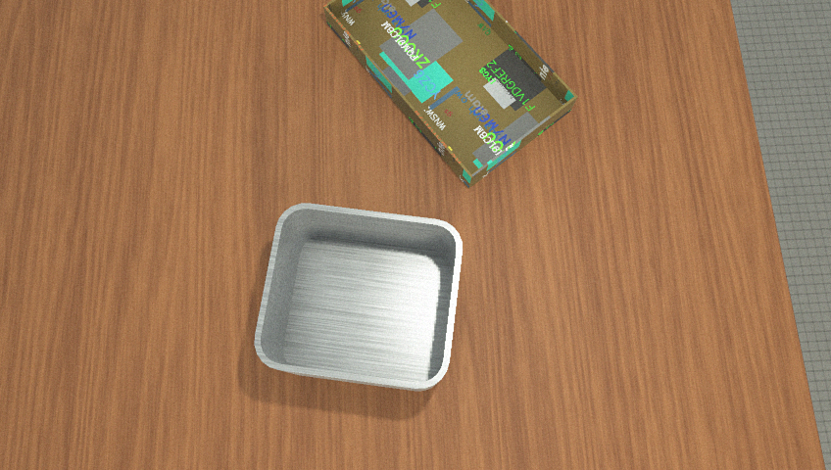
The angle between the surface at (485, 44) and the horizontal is 0°.
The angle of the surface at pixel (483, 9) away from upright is 1°.
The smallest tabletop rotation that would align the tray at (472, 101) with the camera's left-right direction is 52°.
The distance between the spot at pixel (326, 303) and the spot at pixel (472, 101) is 23.6 centimetres.
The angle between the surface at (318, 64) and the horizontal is 0°.
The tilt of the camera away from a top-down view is 15°.
